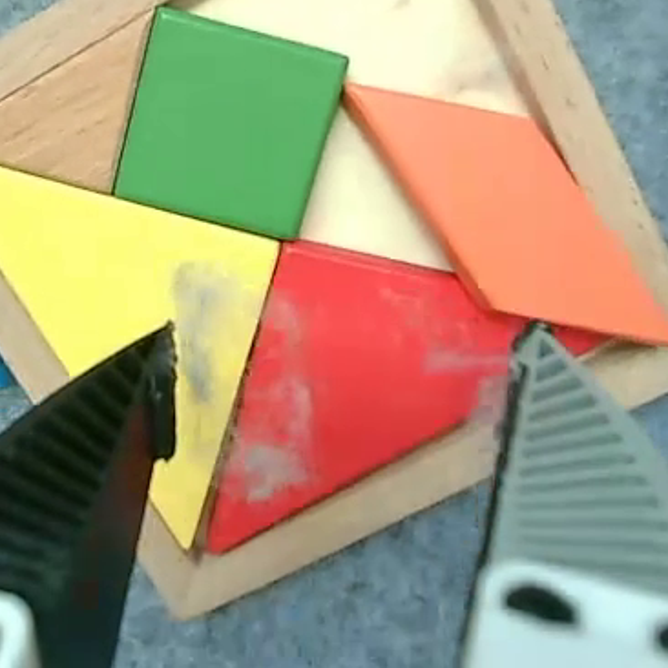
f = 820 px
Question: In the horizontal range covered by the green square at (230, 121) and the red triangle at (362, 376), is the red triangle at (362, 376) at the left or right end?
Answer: right

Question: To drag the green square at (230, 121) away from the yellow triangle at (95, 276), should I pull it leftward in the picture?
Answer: no

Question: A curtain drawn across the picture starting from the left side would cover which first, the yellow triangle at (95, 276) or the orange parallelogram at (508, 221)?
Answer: the yellow triangle

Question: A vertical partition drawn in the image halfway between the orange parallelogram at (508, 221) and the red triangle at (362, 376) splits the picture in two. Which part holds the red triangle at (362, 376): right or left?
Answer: left

